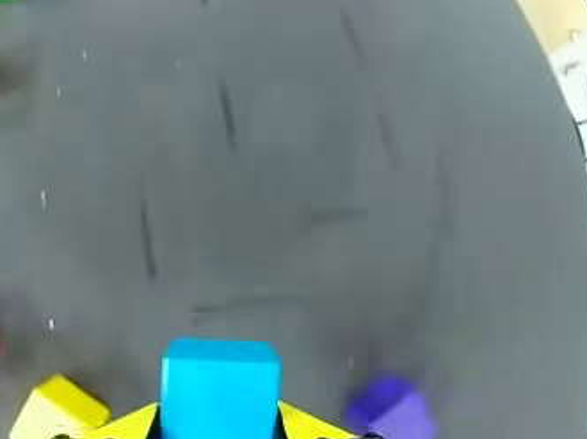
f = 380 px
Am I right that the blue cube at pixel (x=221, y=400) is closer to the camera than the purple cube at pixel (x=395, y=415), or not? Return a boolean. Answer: True
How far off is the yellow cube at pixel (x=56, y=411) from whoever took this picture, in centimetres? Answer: I'd say 10.7 cm.
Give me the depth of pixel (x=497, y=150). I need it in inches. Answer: Roughly 8.6 in from the viewpoint.
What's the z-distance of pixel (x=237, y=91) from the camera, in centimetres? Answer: That's 18.1 cm.
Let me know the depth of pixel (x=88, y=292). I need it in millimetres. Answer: Looks like 147 mm.
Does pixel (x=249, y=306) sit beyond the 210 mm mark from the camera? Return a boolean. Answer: False
